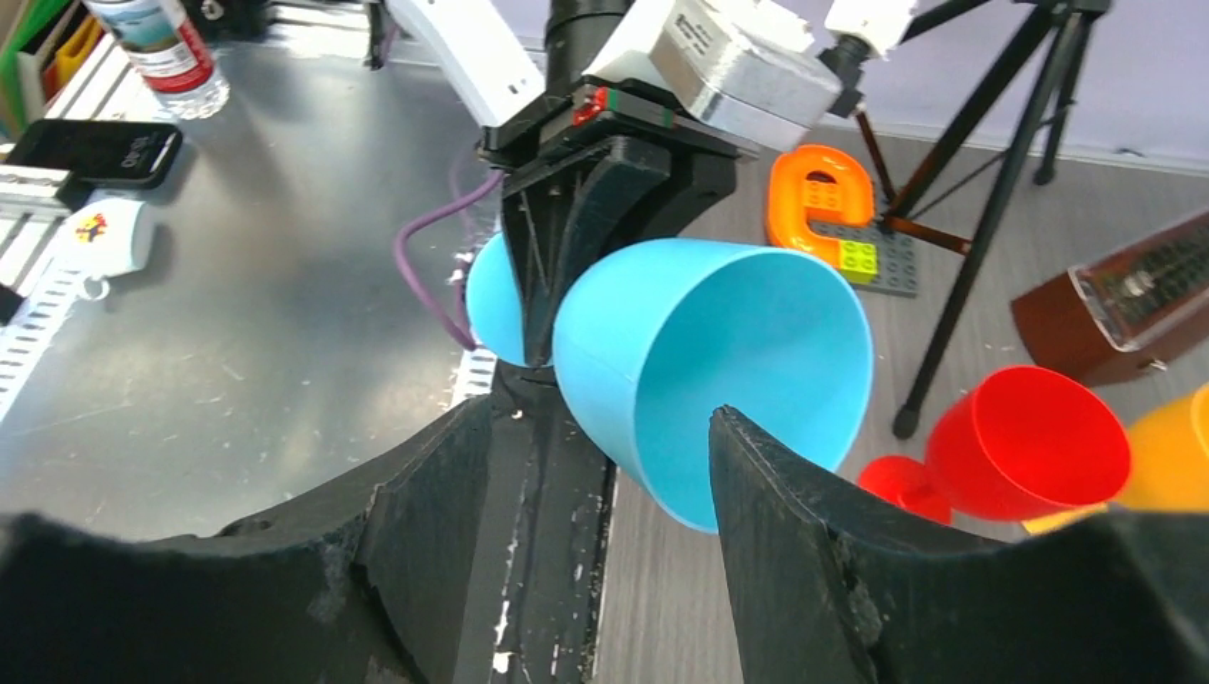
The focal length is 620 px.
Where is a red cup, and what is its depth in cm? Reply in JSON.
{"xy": [1025, 459], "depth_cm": 39.0}
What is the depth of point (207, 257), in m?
0.54
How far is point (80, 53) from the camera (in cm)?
87.4
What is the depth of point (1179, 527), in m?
0.03
